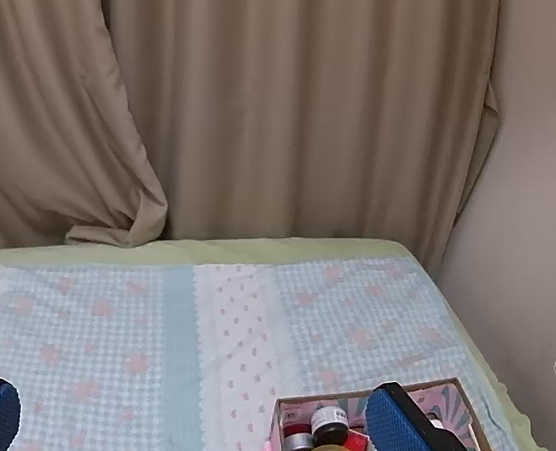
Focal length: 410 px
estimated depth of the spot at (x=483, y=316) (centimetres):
98.1
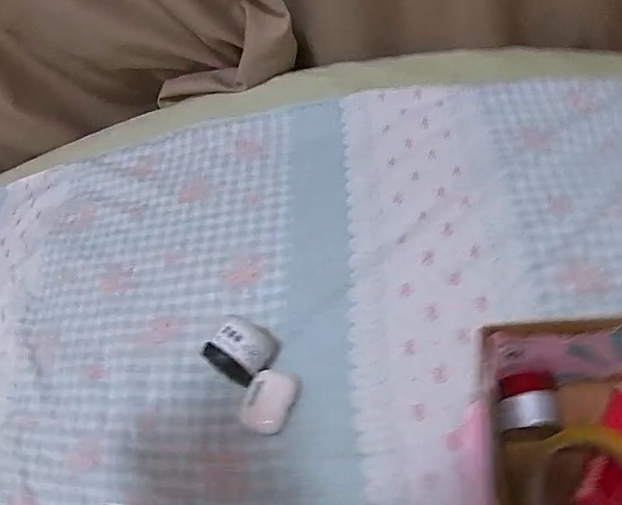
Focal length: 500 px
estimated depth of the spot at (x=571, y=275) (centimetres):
42.5
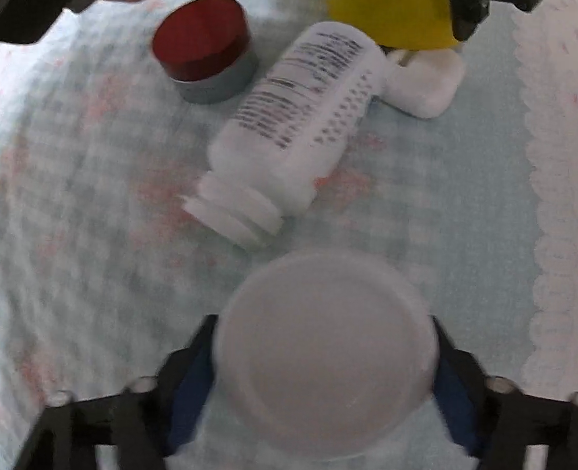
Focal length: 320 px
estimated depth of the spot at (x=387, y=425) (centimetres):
8.0
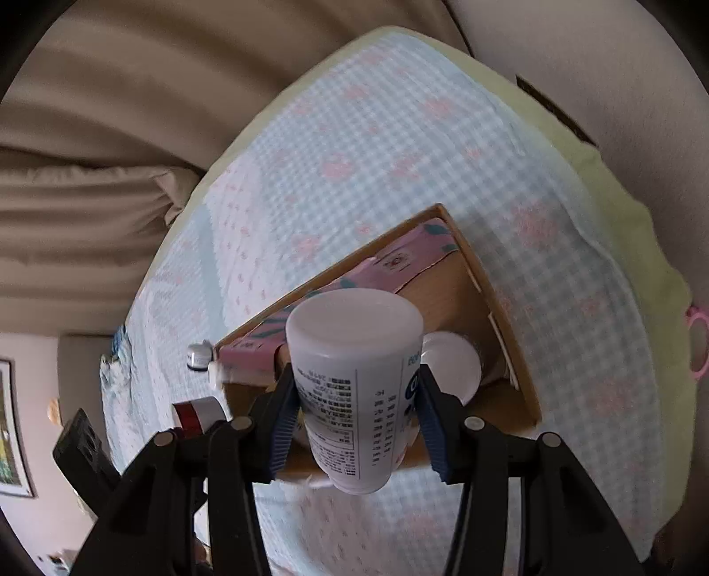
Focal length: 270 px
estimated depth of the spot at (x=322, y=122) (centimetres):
37.3
